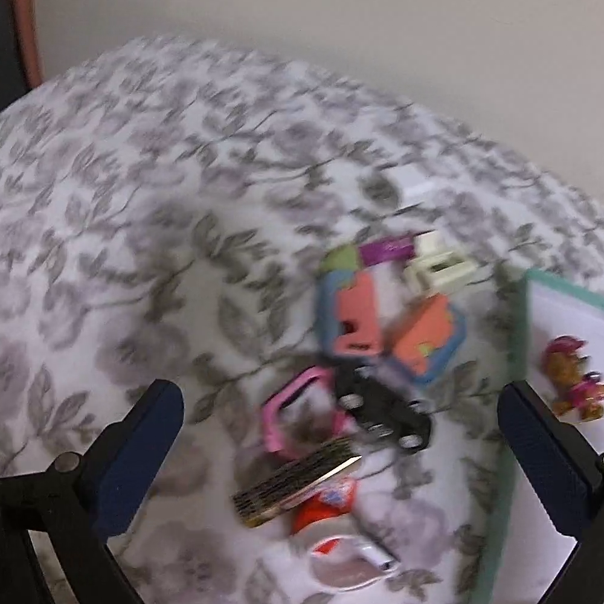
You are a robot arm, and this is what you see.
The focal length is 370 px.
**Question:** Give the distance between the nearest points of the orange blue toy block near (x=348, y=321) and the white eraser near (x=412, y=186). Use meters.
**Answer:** 0.098

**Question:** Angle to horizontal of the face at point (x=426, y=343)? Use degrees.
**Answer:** 5

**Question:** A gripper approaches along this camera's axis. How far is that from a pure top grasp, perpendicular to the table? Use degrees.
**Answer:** 31

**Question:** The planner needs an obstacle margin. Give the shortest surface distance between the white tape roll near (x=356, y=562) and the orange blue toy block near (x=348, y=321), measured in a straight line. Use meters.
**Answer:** 0.104

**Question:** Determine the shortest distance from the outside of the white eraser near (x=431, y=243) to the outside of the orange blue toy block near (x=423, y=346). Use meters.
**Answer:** 0.040

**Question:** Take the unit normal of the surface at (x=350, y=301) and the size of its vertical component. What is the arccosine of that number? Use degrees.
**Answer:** 4

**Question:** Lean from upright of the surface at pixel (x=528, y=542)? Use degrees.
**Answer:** 90

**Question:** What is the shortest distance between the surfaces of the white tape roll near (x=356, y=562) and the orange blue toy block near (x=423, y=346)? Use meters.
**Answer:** 0.102

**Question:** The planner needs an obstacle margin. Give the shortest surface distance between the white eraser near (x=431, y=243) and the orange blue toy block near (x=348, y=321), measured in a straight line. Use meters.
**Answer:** 0.049

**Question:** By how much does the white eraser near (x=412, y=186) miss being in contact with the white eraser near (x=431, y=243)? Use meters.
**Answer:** 0.046

